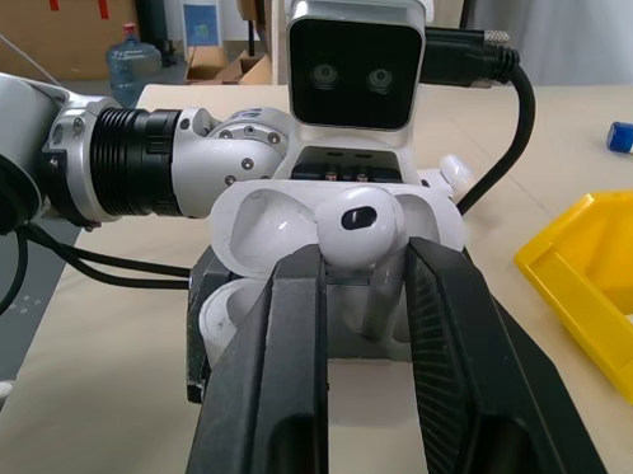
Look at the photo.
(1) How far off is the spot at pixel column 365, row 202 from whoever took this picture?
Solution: Somewhere near 3.7 in.
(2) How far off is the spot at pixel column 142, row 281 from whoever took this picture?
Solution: Somewhere near 13.0 in.
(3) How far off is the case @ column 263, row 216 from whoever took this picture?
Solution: Somewhere near 5.0 in.
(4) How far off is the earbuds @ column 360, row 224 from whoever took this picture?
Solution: Somewhere near 3.7 in.
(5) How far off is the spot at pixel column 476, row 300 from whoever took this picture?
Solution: Somewhere near 2.8 in.
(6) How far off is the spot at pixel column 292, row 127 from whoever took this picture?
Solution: Somewhere near 7.2 in.
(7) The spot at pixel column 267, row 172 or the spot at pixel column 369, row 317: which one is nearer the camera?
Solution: The nearer one is the spot at pixel column 369, row 317.
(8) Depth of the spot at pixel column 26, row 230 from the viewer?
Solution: Roughly 10.2 in.
